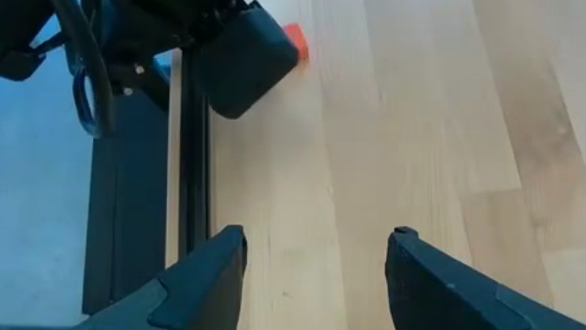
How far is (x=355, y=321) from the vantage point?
11.96 inches

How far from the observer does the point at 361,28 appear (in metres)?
0.391

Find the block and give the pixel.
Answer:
(300,41)

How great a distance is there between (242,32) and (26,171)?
1.307 meters

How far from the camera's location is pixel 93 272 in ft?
2.286

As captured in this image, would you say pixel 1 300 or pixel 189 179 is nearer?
pixel 189 179

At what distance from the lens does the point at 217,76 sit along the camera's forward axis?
0.259 metres

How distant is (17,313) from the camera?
3.715 feet

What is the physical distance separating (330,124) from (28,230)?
1.202m

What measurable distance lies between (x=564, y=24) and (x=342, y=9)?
0.189 m

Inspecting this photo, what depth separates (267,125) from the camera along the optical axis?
366 millimetres

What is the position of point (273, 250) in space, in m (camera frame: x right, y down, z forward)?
(-0.015, 0.066, 0.328)

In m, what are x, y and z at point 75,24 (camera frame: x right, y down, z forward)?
(-0.109, -0.070, 0.208)

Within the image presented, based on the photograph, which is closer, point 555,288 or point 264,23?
point 264,23

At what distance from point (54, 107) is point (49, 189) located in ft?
0.946

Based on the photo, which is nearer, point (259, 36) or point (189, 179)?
point (259, 36)

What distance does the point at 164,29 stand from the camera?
0.275 meters

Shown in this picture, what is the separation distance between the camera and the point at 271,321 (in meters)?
0.309
